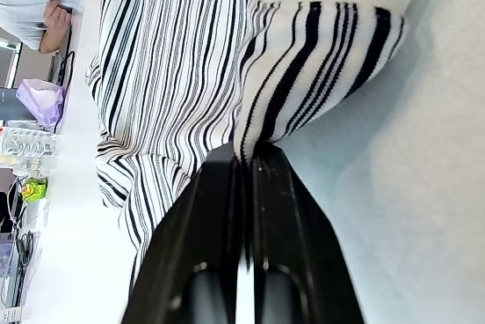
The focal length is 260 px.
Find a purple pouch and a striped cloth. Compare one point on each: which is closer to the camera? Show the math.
Purple pouch: at (39, 95), depth ≈ 65.4 cm
Striped cloth: at (203, 66), depth ≈ 16.5 cm
Compare the depths: 16.5 < 65.4
Answer: striped cloth
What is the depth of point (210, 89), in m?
0.15
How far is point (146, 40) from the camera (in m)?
0.25
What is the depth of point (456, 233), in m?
0.07
